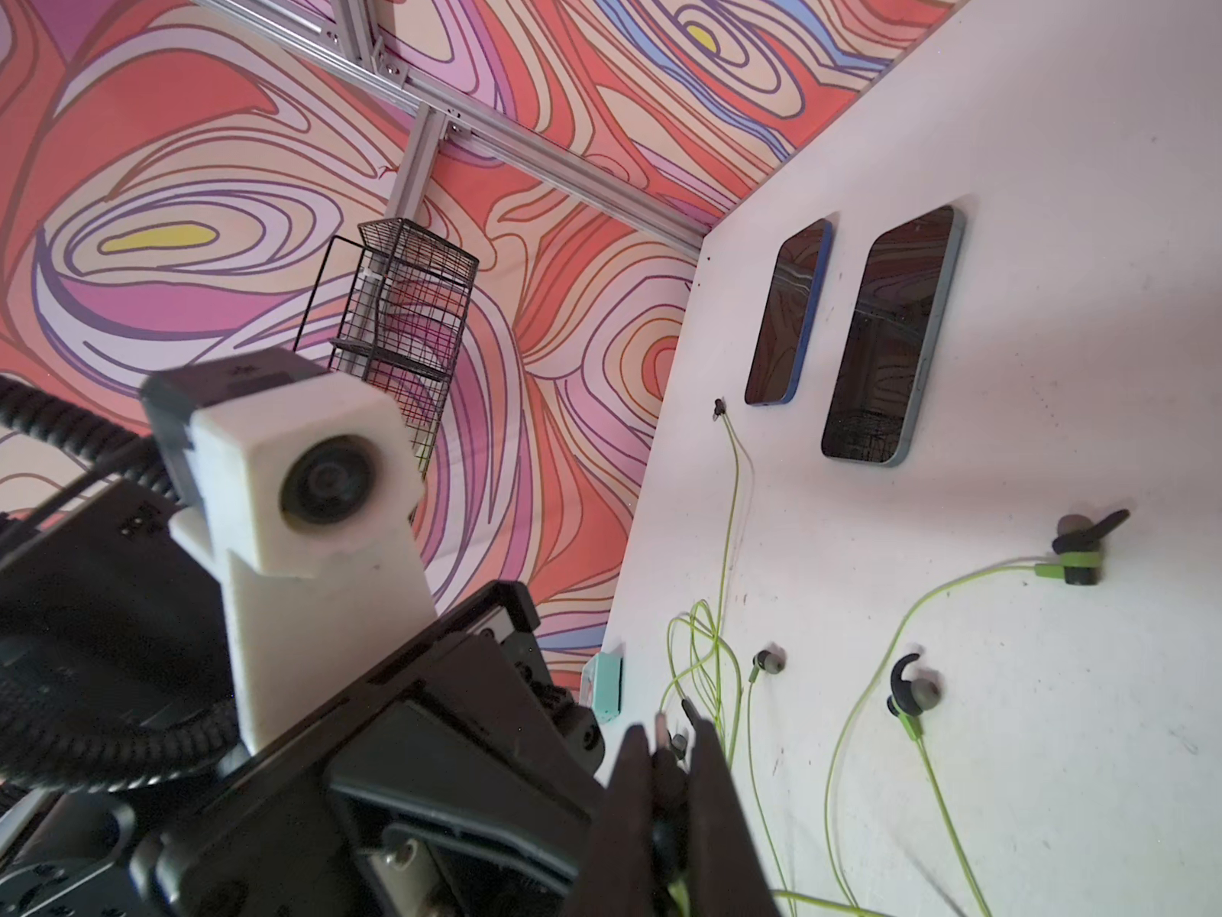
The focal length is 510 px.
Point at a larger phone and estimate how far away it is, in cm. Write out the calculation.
Position in the image: (912, 256)
Edges: (861, 460), (923, 215)
Size in pixels = √((923 - 861)² + (460 - 215)²) = 253 px
Physical size ≈ 15.2 cm
Depth = focal length · physical size / size in pixels = 510 · 15.2 / 253 = 30.6 cm
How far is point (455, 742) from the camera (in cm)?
11.5
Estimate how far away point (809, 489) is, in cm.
37.0
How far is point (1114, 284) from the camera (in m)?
0.218
